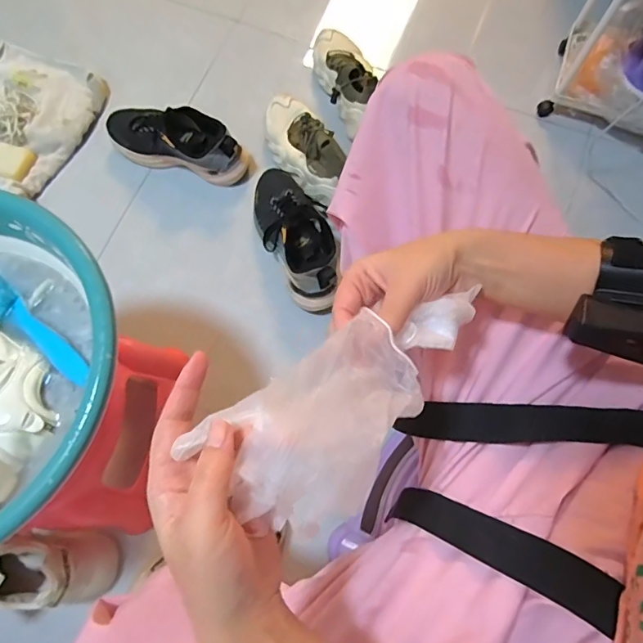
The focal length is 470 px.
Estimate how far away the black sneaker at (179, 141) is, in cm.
89.3
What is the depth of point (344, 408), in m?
0.28
